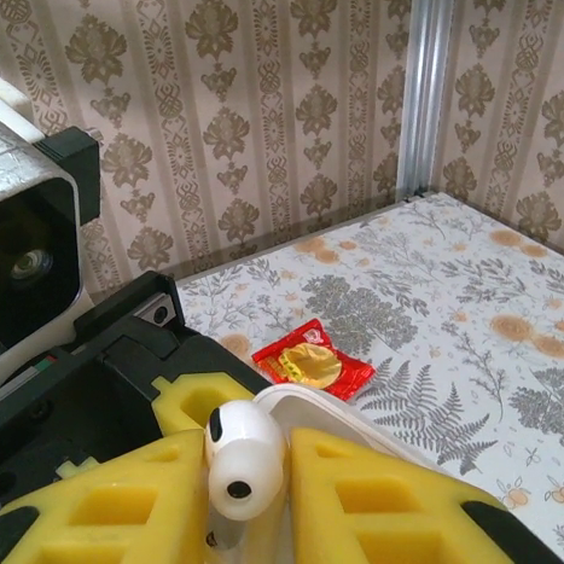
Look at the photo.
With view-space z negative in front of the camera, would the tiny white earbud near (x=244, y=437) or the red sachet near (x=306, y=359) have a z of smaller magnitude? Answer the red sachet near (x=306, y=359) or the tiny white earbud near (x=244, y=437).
the tiny white earbud

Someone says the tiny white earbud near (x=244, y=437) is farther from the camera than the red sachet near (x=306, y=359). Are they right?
no

